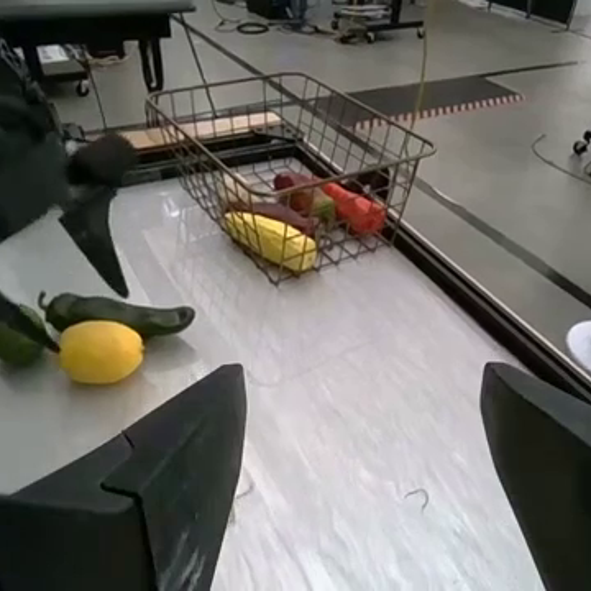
Turn the picture a quarter turn counterclockwise: would the lemon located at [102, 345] be below or above the green round fruit located at [10, 345]? Answer: above
Coming at the lemon from the side opposite the green round fruit located at [10, 345]: is that the left or right in the camera image? Answer: right
